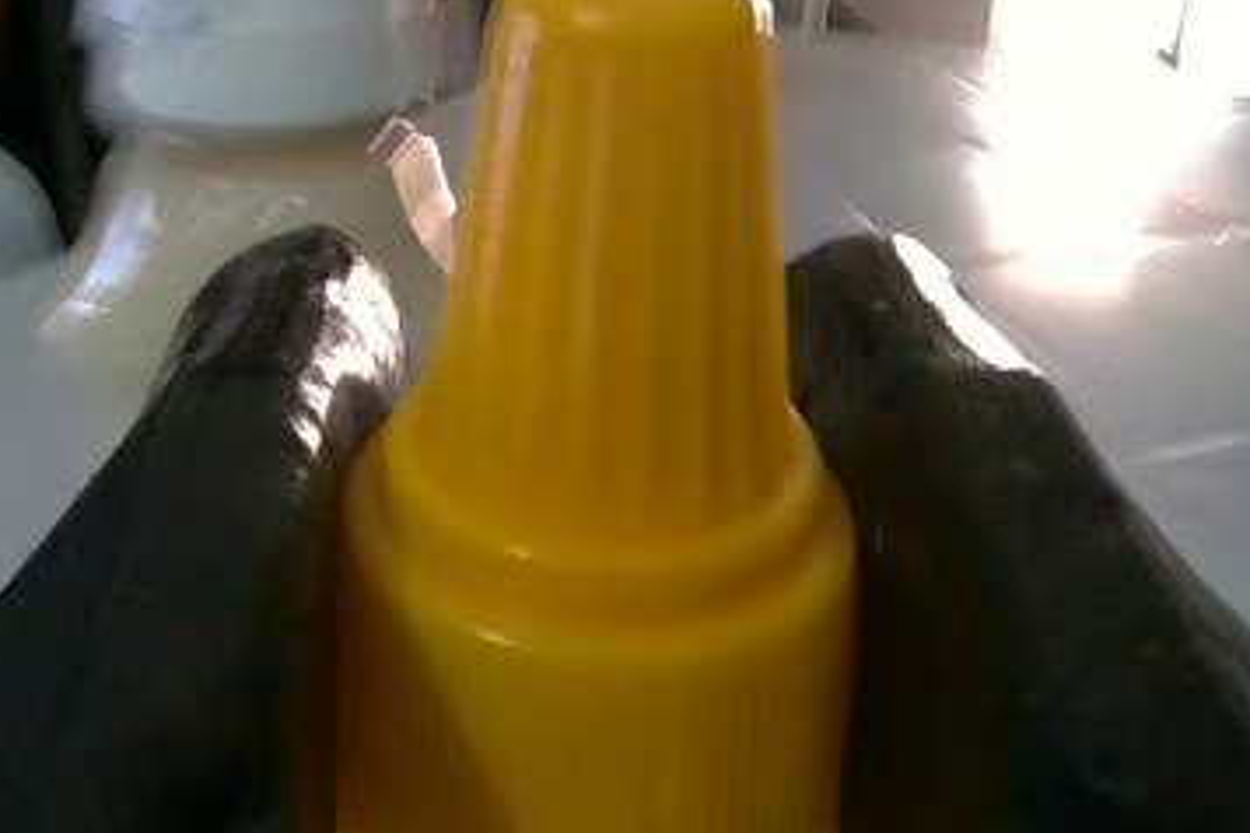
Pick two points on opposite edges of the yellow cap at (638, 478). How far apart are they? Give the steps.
True size: about 2.5 cm
Edges: (359, 468), (831, 486)
Size in pixels = sqrt((831 - 359)^2 + (486 - 468)^2) = 472 px
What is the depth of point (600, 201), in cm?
6.6
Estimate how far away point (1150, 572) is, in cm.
6.4
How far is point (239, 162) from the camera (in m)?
0.127
